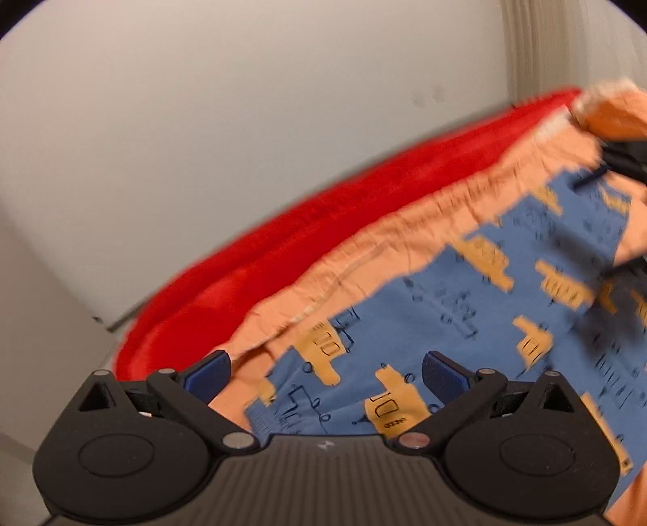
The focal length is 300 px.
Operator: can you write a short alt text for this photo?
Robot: a robot gripper hovers over a blue cloth with yellow vehicle prints, spread on orange and red fabric.
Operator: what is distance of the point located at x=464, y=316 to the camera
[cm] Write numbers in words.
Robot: twenty-six centimetres
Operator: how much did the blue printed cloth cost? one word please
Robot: unknown
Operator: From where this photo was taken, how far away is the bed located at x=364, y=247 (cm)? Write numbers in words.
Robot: thirty-seven centimetres
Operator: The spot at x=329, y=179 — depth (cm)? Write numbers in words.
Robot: one hundred thirty-nine centimetres
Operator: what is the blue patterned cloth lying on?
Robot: a peach-orange sheet
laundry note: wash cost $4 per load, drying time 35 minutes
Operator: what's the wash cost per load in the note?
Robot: $4 per load
